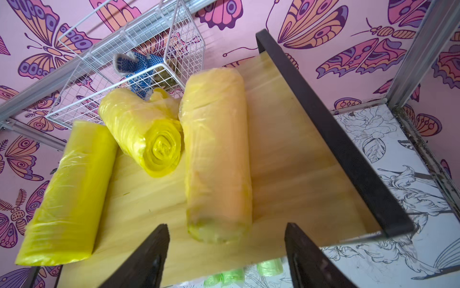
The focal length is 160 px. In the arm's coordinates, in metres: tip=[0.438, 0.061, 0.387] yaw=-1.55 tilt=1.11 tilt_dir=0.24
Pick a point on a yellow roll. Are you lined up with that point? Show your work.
Yellow roll: at (218, 162)
Spot straight below the gripper: (232, 235)
Gap right in the picture ~ -0.004 m
Gap up in the picture ~ 0.043 m
Picture right, in the arm's axes = (cos(yaw), sin(yaw)) = (cos(-1.55), sin(-1.55)) = (0.021, -1.000)
Picture up, in the arm's axes = (-sin(yaw), cos(yaw)) = (1.000, 0.021)
Move = gap right * picture right + gap up * picture up = -0.004 * (0.021, -1.000) + 0.043 * (1.000, 0.021) = (0.043, 0.005) m
Goal = tip + move = (0.438, 0.061) + (0.043, 0.005) = (0.481, 0.066) m
Distance to move = sqrt(0.043**2 + 0.005**2) = 0.043 m
Lined up (within 0.02 m)? 0.043 >= 0.02, so no
